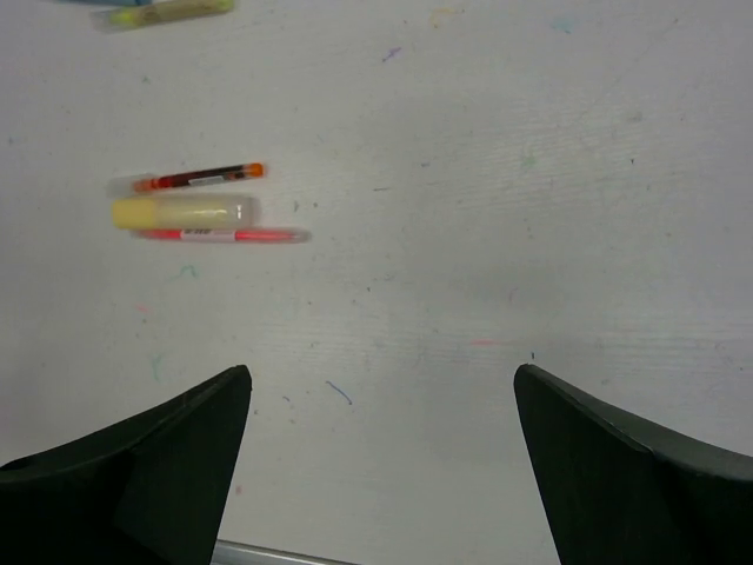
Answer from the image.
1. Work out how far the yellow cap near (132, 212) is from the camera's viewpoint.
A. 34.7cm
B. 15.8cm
A.
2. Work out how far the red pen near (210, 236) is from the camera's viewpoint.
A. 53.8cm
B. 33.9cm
B.
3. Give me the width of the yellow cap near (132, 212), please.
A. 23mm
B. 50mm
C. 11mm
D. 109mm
A.
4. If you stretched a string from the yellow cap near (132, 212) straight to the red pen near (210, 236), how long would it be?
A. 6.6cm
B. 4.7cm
A.
